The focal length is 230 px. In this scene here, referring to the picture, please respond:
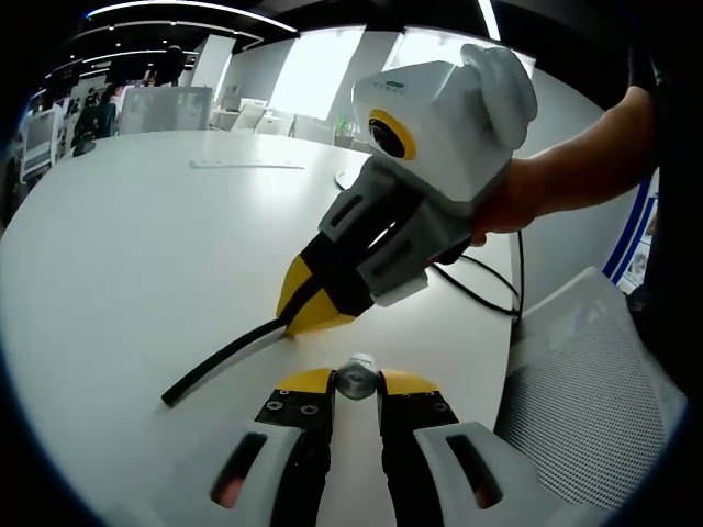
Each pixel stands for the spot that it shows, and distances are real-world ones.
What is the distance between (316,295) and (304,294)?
0.040 feet

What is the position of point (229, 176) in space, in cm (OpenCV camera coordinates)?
(-23.6, -16.6, 36.3)

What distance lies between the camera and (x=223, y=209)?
0.27 meters

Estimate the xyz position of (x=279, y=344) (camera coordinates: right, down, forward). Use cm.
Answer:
(-5.3, 5.5, 15.0)

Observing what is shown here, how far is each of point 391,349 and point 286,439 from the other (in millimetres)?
143

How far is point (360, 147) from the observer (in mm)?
2448

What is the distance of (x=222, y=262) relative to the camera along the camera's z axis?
19.0 centimetres

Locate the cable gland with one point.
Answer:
(356, 376)

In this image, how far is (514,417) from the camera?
16.0cm

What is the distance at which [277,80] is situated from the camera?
3.60 meters

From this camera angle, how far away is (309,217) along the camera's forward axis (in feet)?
1.08

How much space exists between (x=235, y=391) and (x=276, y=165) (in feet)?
1.72

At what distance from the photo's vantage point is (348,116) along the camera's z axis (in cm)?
285.2

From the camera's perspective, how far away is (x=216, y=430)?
8.4 cm

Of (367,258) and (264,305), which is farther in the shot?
(264,305)

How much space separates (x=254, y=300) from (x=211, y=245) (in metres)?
0.09

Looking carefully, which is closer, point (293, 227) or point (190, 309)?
point (190, 309)

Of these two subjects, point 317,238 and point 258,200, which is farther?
point 258,200
